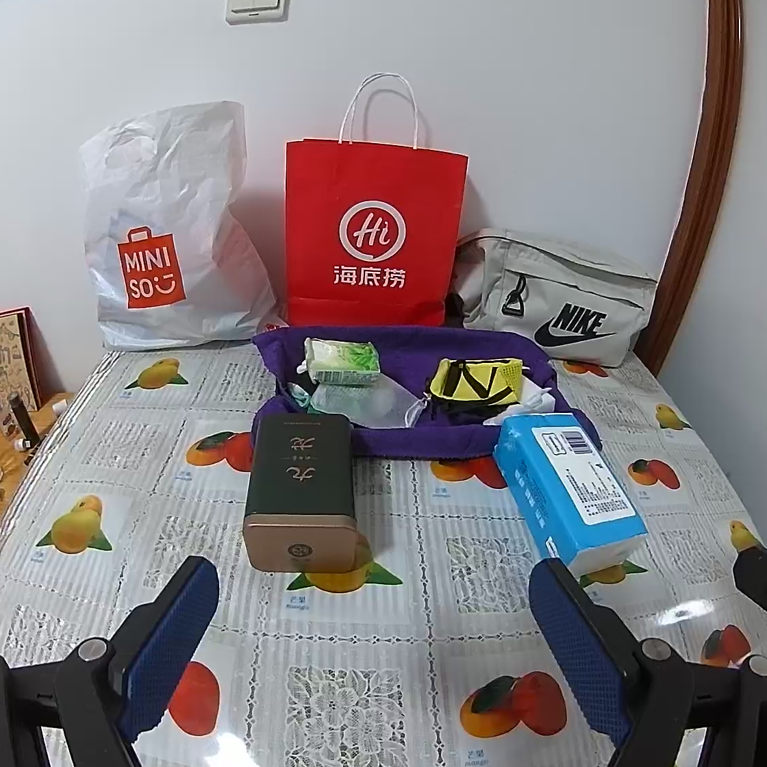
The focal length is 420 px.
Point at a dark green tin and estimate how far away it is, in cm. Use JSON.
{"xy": [303, 489], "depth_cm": 29.9}
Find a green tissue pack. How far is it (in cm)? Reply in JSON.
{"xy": [344, 362], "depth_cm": 41.9}
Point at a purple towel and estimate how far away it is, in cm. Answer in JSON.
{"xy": [416, 441], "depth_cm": 39.7}
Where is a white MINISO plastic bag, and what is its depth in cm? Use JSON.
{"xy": [169, 246], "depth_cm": 40.1}
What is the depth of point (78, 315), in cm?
62.5
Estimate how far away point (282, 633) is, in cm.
27.6
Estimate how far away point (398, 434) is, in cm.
39.3
